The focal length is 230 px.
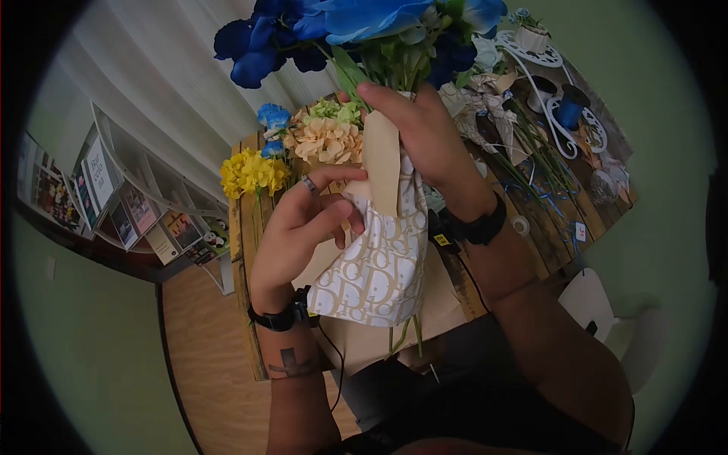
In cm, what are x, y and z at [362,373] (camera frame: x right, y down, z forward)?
(-1.7, 38.2, 52.0)

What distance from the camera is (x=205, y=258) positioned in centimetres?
114.1

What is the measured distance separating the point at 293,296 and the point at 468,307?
12.45 inches

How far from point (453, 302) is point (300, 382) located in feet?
1.014

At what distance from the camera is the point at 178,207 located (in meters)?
0.773

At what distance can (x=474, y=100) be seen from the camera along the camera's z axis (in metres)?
0.513

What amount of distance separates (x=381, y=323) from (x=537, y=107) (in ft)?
2.398

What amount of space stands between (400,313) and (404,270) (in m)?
0.067

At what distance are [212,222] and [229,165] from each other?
61.9 centimetres

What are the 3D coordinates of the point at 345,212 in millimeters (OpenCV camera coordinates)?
(-23, -15, 232)

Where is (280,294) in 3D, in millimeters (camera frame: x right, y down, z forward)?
(-104, 80, 254)

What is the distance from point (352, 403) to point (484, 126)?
2.696 feet

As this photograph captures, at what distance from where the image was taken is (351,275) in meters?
0.256

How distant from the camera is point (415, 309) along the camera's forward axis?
0.289m

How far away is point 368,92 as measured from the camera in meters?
0.177

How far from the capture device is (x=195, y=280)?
4.526ft

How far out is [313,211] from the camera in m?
0.262

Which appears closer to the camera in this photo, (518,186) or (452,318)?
(452,318)

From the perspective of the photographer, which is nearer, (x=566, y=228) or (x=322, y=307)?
(x=322, y=307)

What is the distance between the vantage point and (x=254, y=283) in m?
0.235

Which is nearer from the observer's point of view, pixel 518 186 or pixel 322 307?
pixel 322 307
